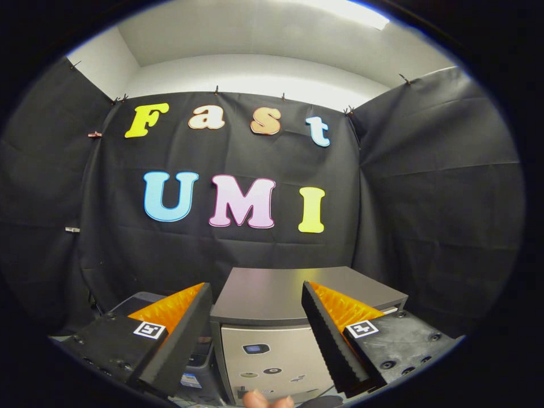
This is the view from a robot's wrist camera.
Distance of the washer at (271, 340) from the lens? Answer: Around 24.4 cm
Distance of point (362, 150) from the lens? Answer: Around 111.0 cm
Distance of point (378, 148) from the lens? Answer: Around 96.0 cm
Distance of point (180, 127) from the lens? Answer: Around 97.2 cm
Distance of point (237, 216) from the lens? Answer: Around 96.3 cm
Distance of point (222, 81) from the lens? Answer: Around 111.4 cm
